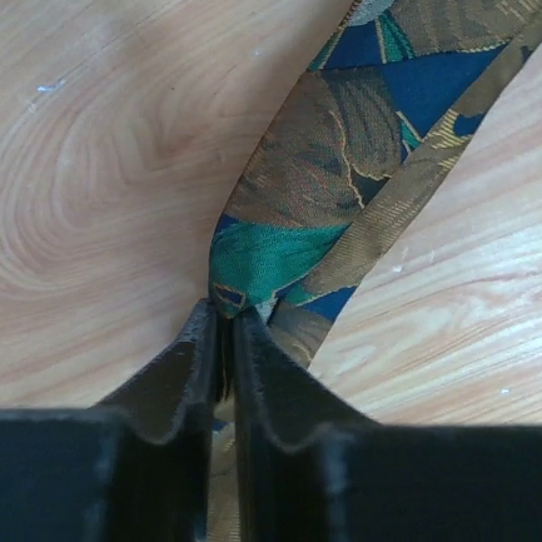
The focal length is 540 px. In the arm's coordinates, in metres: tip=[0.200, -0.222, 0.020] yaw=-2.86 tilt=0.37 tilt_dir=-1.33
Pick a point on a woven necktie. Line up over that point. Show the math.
Woven necktie: at (462, 3)
Going straight down, the gripper lands at: (225, 286)
Offset right in the image ≈ 0.049 m
Offset up in the image ≈ 0.079 m
Image right, in the arm's axes = (cos(yaw), sin(yaw)) = (cos(-2.86), sin(-2.86)) = (-0.961, -0.278)
Image up, in the arm's axes = (-sin(yaw), cos(yaw)) = (0.278, -0.961)
Move = offset right * image right + offset up * image up = 0.049 * (-0.961, -0.278) + 0.079 * (0.278, -0.961) = (-0.025, -0.090) m
Target = tip + move = (0.200, -0.222) + (-0.025, -0.090) = (0.175, -0.312) m
Distance to move = sqrt((-0.025)^2 + (-0.090)^2) = 0.093 m
Lined up already (within 0.02 m)? 0.093 >= 0.02, so no
